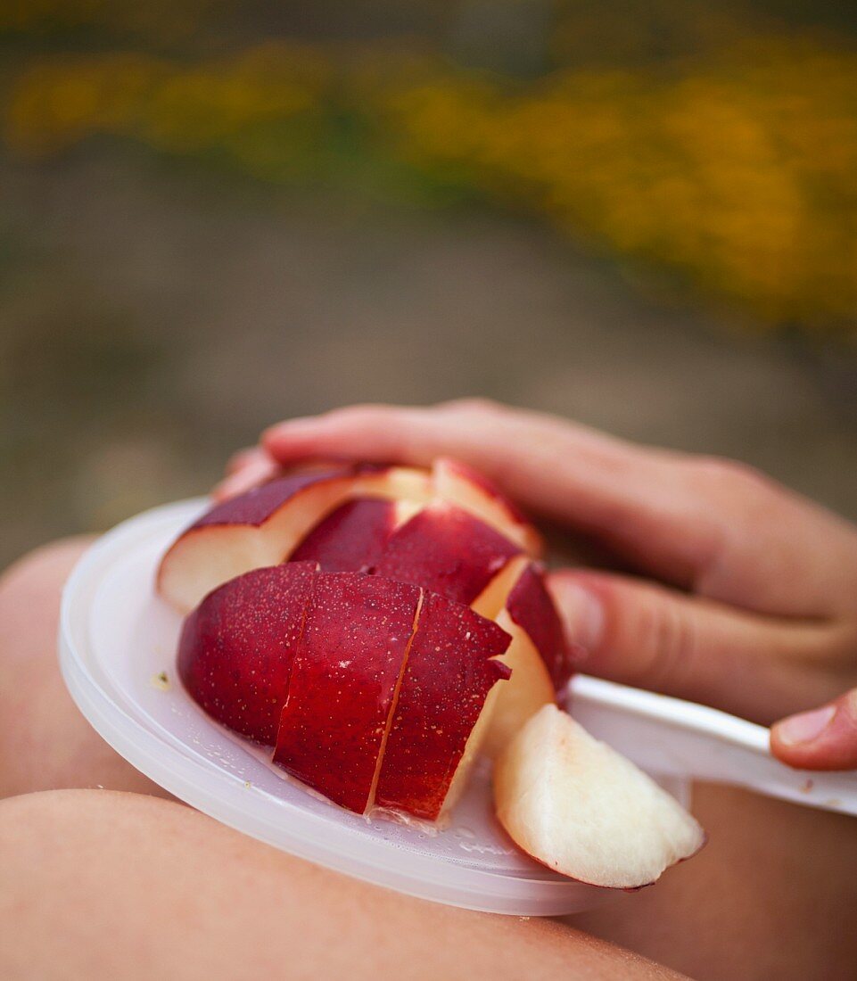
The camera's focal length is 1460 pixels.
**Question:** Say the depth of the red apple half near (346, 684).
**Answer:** 25.8 cm

